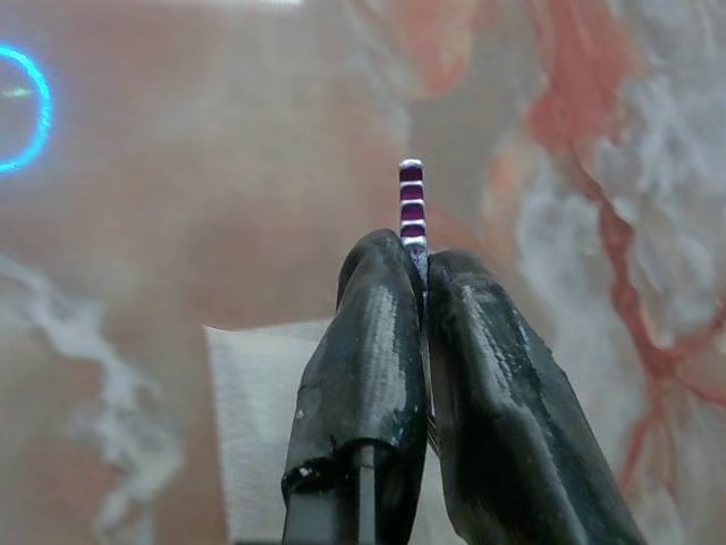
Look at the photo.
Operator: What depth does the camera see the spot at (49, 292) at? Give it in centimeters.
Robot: approx. 10.9 centimeters
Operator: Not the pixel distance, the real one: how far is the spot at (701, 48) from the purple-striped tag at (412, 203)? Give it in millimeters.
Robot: approx. 176 millimeters
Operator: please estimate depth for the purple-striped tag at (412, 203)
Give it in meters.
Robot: approx. 0.100 meters
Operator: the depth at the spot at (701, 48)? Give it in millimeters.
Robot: approx. 189 millimeters
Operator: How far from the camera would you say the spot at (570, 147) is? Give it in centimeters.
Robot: approx. 16.5 centimeters
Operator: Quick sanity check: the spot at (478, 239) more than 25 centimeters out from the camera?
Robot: no
